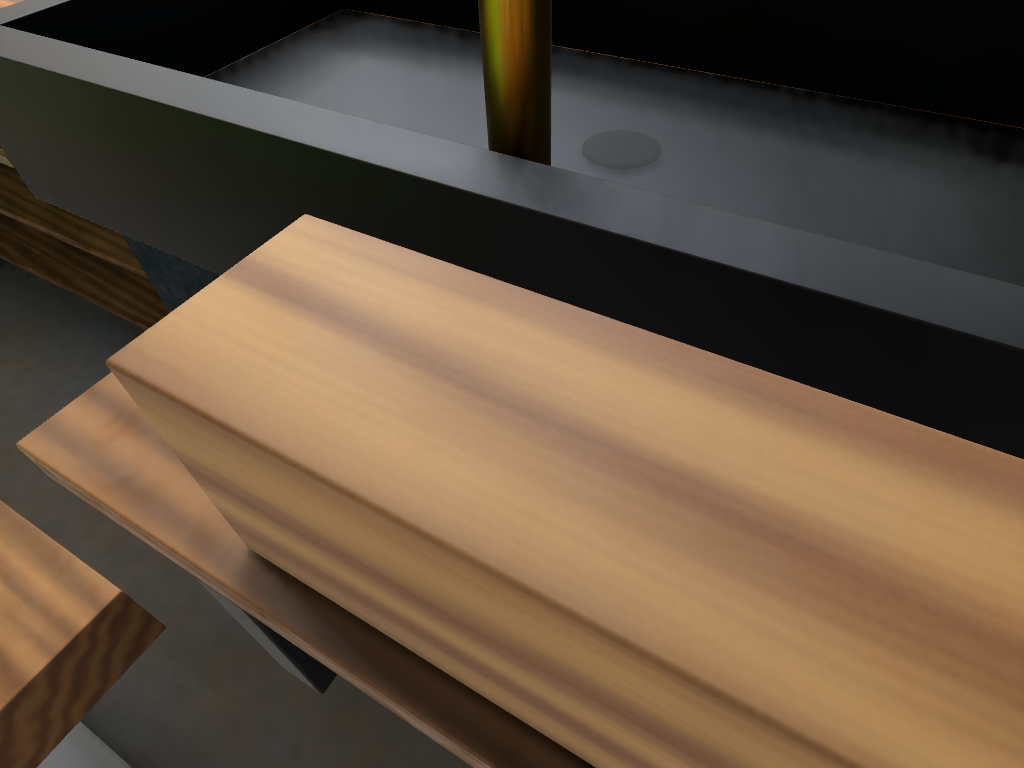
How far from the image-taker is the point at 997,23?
0.728 metres

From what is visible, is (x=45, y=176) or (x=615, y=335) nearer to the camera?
(x=615, y=335)

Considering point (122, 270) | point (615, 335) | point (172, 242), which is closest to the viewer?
point (615, 335)

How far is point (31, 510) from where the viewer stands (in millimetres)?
1665

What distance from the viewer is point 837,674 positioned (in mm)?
135

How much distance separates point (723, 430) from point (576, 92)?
33.20 inches

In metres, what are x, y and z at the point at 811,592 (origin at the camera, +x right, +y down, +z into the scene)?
(0.071, 0.049, 0.147)

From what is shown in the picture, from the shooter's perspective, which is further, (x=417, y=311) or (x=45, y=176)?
(x=45, y=176)

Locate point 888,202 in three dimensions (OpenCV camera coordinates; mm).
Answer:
(416, -200, 685)

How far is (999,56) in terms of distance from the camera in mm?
747

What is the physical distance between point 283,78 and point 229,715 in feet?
4.094

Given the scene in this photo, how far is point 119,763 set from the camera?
3.955ft

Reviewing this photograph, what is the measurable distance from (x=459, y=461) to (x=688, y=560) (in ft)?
0.218

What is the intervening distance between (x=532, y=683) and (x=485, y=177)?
368mm

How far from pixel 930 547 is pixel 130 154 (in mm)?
791

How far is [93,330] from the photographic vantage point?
2.139 m

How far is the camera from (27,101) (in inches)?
28.13

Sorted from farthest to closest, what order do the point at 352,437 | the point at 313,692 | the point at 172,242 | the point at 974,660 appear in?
the point at 313,692
the point at 172,242
the point at 352,437
the point at 974,660

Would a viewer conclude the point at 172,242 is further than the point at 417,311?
Yes

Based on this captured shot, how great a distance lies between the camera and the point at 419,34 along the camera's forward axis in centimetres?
107.8

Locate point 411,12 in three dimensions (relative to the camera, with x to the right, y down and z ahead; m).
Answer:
(-0.181, -0.668, 1.116)

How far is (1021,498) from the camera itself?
16.1cm

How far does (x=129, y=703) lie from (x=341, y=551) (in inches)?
58.60
